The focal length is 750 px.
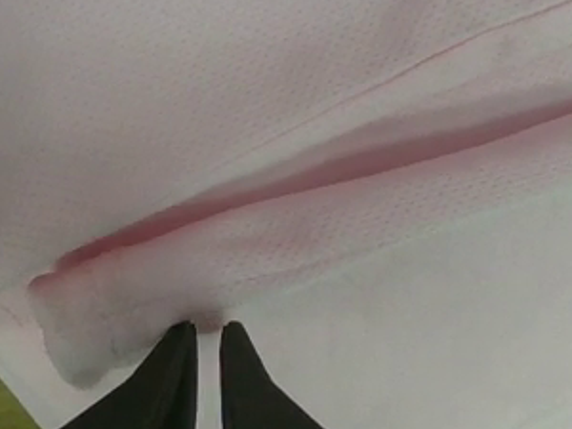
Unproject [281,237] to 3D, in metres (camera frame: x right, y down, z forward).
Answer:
(-0.001, 0.004, 0.142)

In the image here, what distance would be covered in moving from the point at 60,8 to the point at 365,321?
93 millimetres

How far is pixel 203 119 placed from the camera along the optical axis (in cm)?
12.9

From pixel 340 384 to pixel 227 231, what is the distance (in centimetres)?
5.6

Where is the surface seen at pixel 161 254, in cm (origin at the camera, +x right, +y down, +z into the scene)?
(-2.4, 0.8, 14.1)

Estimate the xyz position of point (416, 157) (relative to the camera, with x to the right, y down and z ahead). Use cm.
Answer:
(2.4, -1.1, 14.4)

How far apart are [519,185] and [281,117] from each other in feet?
0.161

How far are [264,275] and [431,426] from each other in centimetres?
6.8

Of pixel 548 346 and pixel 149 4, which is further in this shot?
pixel 548 346

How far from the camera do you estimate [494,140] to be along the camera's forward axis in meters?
0.145

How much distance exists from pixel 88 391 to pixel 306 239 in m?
0.064

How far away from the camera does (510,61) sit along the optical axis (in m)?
0.135

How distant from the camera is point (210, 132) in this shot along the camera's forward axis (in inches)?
5.13

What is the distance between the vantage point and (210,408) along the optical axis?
97 mm

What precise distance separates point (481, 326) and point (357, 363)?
29mm

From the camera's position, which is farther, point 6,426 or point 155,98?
point 6,426

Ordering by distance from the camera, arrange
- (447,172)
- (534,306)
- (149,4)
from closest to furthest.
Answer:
(149,4), (447,172), (534,306)

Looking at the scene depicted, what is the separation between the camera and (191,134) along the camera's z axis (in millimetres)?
130

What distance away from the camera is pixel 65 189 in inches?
4.92

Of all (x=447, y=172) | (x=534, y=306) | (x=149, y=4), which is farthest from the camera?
(x=534, y=306)

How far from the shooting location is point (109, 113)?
12.5cm

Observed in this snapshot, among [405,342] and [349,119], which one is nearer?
[349,119]

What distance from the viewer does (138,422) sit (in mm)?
91
